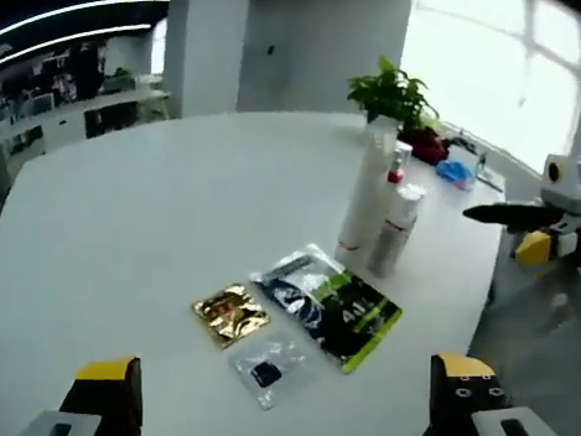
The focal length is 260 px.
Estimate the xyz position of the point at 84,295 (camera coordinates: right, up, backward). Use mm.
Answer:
(-242, -84, -228)

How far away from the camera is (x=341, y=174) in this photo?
0.648 m

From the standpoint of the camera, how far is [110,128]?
2.237 m

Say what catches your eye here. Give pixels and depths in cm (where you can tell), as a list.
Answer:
- gold sachet [232,313]: 25.5 cm
- white tabletop [104,228]: 33.5 cm
- clear sachet [269,370]
- green-black sachet [333,301]: 28.5 cm

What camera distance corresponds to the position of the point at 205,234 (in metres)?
0.361

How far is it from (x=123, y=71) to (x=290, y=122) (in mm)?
5096

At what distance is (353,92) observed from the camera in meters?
1.033

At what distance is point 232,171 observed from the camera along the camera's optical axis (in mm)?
562

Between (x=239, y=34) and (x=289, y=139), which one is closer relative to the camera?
(x=289, y=139)

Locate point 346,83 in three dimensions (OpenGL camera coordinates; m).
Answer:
(0.595, 1.434, -2.485)

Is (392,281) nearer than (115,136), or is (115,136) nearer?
(392,281)

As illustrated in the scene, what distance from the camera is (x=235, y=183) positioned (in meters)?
0.512

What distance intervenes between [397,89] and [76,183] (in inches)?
44.82

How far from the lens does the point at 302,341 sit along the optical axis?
0.789 feet

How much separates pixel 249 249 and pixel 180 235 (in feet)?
0.339

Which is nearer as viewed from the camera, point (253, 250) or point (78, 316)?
point (78, 316)

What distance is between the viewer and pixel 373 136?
0.831ft

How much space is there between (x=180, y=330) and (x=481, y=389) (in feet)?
0.821
